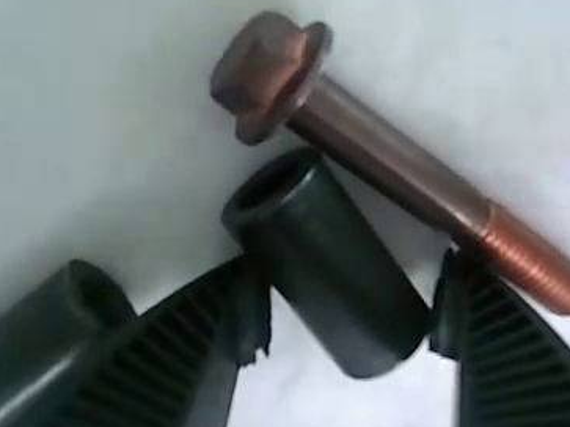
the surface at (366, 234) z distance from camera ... 0.111 meters.
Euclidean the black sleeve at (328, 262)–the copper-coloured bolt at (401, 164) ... 0.019 meters.
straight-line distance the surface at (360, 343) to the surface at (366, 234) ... 0.017 meters.
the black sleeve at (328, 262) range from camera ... 0.107 meters.
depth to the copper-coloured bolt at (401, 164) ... 0.110 meters.
